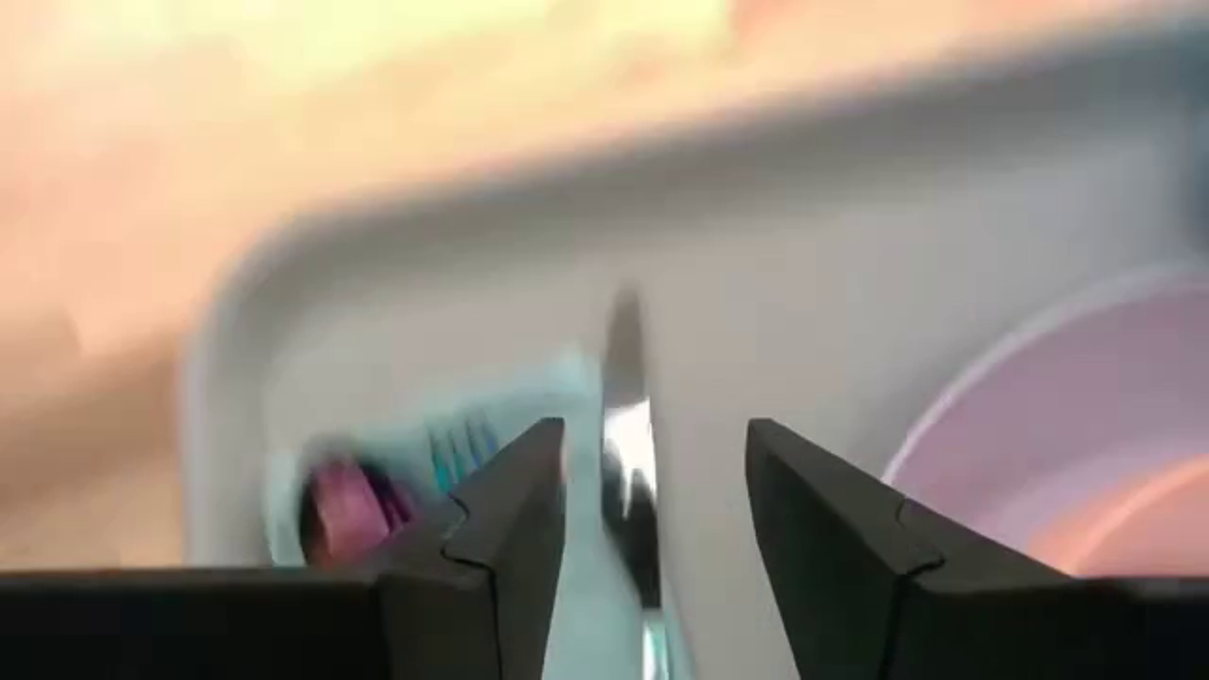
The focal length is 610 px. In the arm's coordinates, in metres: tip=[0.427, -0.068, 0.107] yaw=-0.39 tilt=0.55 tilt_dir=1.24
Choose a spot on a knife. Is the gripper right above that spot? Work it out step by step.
Knife: at (628, 446)
Going straight down, the gripper lands at: (651, 460)
Error right in the picture ≈ -0.008 m
Error up in the picture ≈ 0.004 m
Picture right, in the arm's axes = (cos(yaw), sin(yaw)) = (cos(-0.39), sin(-0.39)) = (0.925, -0.380)
Picture up, in the arm's axes = (-sin(yaw), cos(yaw)) = (0.380, 0.925)
Move = error right · picture right + error up · picture up = -0.008 · (0.925, -0.380) + 0.004 · (0.380, 0.925) = (-0.006, 0.007) m
Goal = tip + move = (0.427, -0.068) + (-0.006, 0.007) = (0.421, -0.061) m
Length of the move = √((-0.006)² + 0.007²) = 0.009 m
Lined up (within 0.02 m)? 0.009 < 0.02, so yes
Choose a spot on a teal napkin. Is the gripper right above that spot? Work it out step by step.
Teal napkin: at (594, 648)
Going straight down, the gripper lands at: (651, 460)
Error right in the picture ≈ -0.020 m
Error up in the picture ≈ -0.062 m
Picture right, in the arm's axes = (cos(yaw), sin(yaw)) = (cos(-0.39), sin(-0.39)) = (0.925, -0.380)
Picture up, in the arm's axes = (-sin(yaw), cos(yaw)) = (0.380, 0.925)
Move = error right · picture right + error up · picture up = -0.020 · (0.925, -0.380) + (-0.062) · (0.380, 0.925) = (-0.042, -0.050) m
Goal = tip + move = (0.427, -0.068) + (-0.042, -0.050) = (0.385, -0.118) m
Length of the move = √((-0.042)² + (-0.050)²) = 0.065 m
Lined up (within 0.02 m)? 0.065 ≥ 0.02, so no
